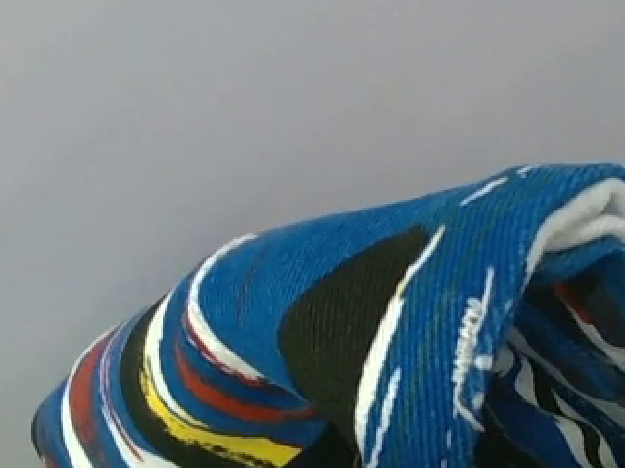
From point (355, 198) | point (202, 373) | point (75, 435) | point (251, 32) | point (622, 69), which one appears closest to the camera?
point (202, 373)

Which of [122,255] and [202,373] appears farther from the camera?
[122,255]

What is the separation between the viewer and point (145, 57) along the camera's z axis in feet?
1.01

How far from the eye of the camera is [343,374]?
98 mm

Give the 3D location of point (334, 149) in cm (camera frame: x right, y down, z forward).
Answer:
(1.1, -3.9, 36.8)

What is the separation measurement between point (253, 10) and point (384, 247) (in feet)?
0.77

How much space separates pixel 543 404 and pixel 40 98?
221 mm

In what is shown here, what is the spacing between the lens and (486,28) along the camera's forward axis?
38.5 centimetres

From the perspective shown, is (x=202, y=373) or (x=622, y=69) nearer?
(x=202, y=373)

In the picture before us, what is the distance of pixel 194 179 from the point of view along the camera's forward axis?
0.34 m

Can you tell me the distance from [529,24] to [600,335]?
310mm

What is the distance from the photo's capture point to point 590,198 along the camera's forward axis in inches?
4.18

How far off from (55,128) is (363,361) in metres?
0.23

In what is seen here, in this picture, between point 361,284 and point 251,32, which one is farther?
point 251,32

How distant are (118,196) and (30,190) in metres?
0.03

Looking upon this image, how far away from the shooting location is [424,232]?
0.345ft

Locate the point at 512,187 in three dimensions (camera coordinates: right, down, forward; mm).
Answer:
(29, -7, 107)

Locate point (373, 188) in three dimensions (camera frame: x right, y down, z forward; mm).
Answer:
(32, -22, 390)

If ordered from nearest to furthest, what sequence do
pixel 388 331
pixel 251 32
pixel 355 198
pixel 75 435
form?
pixel 388 331, pixel 75 435, pixel 251 32, pixel 355 198

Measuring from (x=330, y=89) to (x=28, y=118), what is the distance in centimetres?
12.6

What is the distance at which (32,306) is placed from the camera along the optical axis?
0.32 meters

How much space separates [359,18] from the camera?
1.139ft

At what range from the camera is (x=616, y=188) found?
0.362 feet
